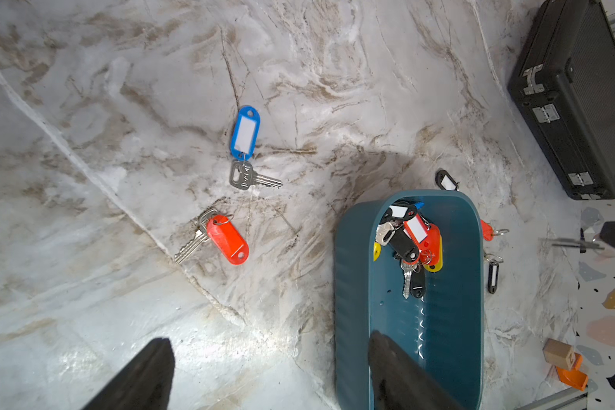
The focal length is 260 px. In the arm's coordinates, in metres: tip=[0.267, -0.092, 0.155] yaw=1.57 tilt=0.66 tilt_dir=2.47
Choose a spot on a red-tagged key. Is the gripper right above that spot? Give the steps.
Red-tagged key: at (222, 232)
Spot straight below the gripper: (199, 270)
Error right in the image ≈ 0.017 m
Error up in the image ≈ 0.030 m
Image right, in the arm's axes = (cos(yaw), sin(yaw)) = (cos(1.57), sin(1.57)) = (0.001, 1.000)
Image up, in the arm's axes = (-sin(yaw), cos(yaw)) = (-1.000, 0.001)
Move = error right × image right + error up × image up = 0.017 × (0.001, 1.000) + 0.030 × (-1.000, 0.001) = (-0.030, 0.017) m
Goal = tip + move = (0.267, -0.092) + (-0.030, 0.017) = (0.237, -0.075) m
Length of the move = √((-0.030)² + 0.017²) = 0.034 m
Lined up (within 0.02 m)? 0.034 ≥ 0.02, so no
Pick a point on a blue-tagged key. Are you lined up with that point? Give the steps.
Blue-tagged key: at (248, 118)
Spot straight below the gripper: (199, 270)
Error right in the image ≈ 0.041 m
Error up in the image ≈ 0.125 m
Image right, in the arm's axes = (cos(yaw), sin(yaw)) = (cos(1.57), sin(1.57)) = (0.001, 1.000)
Image up, in the arm's axes = (-sin(yaw), cos(yaw)) = (-1.000, 0.001)
Move = error right × image right + error up × image up = 0.041 × (0.001, 1.000) + 0.125 × (-1.000, 0.001) = (-0.125, 0.041) m
Goal = tip + move = (0.267, -0.092) + (-0.125, 0.041) = (0.142, -0.051) m
Length of the move = √((-0.125)² + 0.041²) = 0.132 m
Lined up (within 0.02 m)? 0.132 ≥ 0.02, so no
